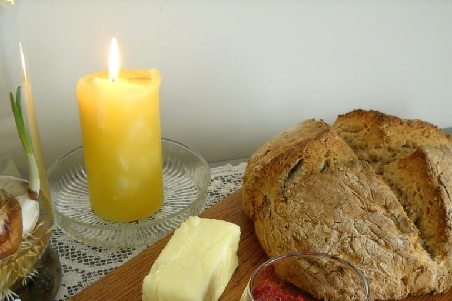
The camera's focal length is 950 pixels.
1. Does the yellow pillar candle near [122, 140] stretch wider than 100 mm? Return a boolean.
false
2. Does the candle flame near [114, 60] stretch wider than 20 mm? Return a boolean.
false
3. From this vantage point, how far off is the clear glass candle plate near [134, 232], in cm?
about 79.0 cm
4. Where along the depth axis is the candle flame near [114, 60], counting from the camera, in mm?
about 748 mm
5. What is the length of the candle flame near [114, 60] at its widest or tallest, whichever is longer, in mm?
about 34 mm
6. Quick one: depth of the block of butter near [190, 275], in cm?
about 67.3 cm
